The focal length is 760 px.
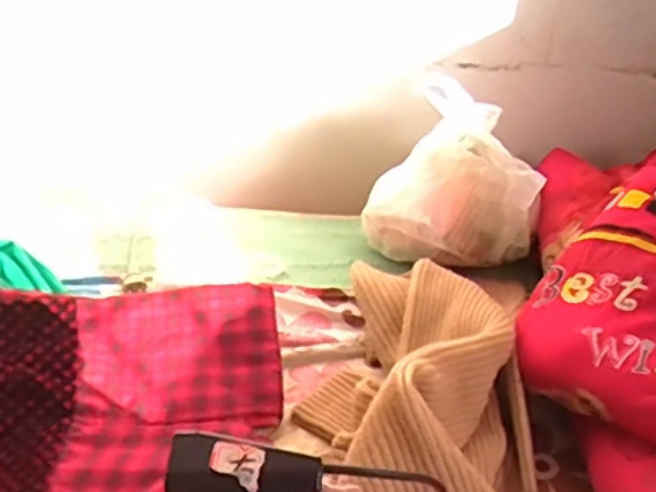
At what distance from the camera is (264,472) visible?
1.125 feet

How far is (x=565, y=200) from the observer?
1.05 m

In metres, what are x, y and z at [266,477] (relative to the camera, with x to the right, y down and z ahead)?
(-0.027, 0.103, 0.342)

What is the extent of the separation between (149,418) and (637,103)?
960mm

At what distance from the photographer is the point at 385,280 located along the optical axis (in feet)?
3.03

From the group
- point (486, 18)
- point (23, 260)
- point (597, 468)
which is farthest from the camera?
point (486, 18)

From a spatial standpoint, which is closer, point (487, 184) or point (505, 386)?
point (505, 386)

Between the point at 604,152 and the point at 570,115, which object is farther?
the point at 604,152

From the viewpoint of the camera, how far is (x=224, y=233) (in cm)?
99.0

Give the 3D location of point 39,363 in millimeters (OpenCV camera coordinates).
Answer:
(-296, 122, 812)

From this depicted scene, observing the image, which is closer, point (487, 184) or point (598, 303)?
point (598, 303)

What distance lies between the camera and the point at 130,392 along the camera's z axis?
0.82 meters

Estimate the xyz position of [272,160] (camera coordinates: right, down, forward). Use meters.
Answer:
(-0.099, -0.156, 1.399)

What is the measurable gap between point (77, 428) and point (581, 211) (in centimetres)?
68.0

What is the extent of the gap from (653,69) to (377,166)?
47.6 centimetres

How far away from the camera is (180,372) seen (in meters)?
0.84

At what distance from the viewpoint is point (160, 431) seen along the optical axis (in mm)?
779

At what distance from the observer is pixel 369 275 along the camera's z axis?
0.94 m

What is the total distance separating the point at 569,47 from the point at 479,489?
73.9 cm

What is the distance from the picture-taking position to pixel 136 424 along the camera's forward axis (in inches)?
31.08

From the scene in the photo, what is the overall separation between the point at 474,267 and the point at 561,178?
0.608 ft

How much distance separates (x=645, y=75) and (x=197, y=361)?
839 mm

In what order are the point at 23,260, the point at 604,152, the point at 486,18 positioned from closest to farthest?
the point at 23,260, the point at 486,18, the point at 604,152
